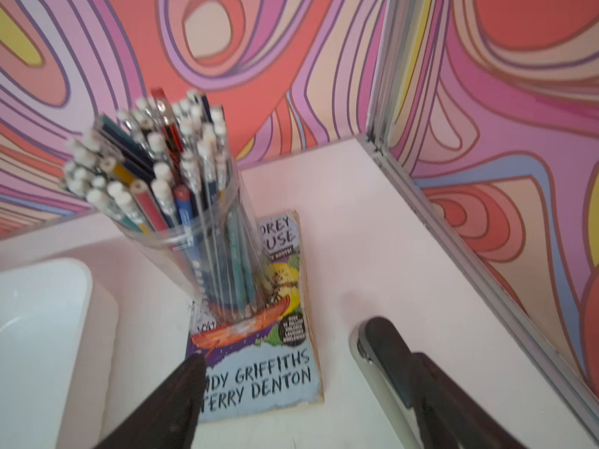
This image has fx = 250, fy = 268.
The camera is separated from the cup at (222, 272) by 197 millimetres.
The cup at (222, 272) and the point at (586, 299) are 348 millimetres apart.
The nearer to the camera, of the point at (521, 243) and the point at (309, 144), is the point at (521, 243).
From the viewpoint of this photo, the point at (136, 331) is 282 millimetres away.
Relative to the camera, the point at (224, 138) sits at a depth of 145 millimetres.
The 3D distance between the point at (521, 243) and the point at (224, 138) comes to 344 millimetres.
